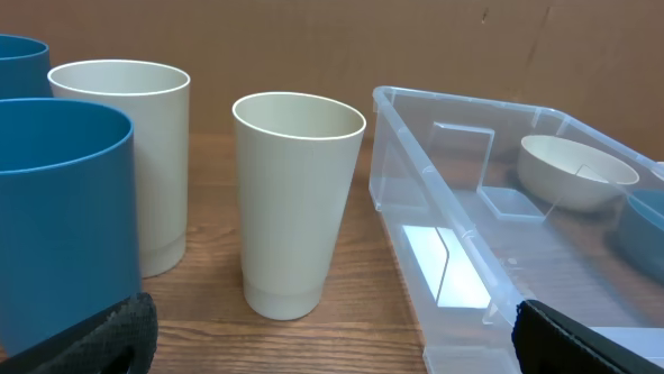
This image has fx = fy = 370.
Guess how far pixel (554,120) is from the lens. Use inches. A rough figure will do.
20

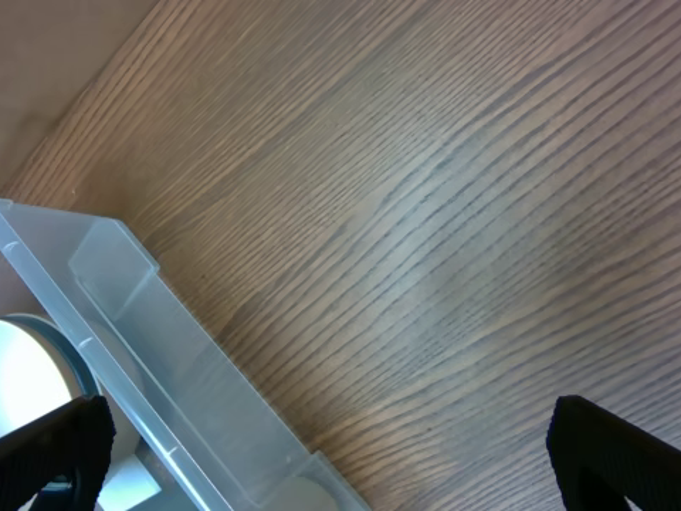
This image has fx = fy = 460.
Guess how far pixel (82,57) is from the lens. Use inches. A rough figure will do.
15

